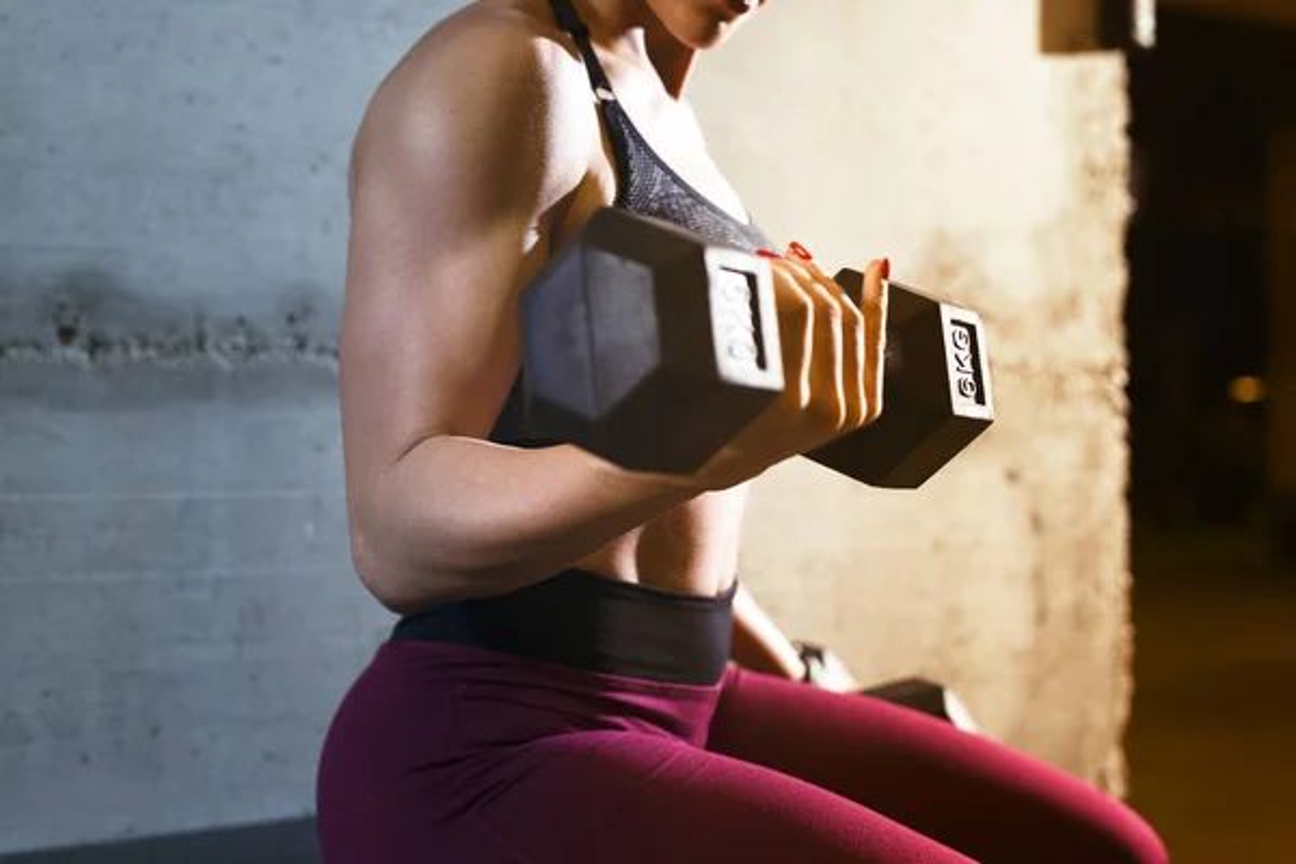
Tell me the distance from the viewpoint to the dumbbell label located at <966, 363>.
a: 2.64 m
b: 1.21 m
c: 0.56 m
b
Distance of the elastic waistband from the lens?
a: 1.23 m
b: 2.58 m
a
camera to the black dumbbell located at <716, 359> distance pls
a: 0.95 m
b: 2.07 m
a
distance the elastic waistband located at <595, 627> and the black dumbbell located at <716, 359>
a: 0.32 m
b: 0.45 m
a
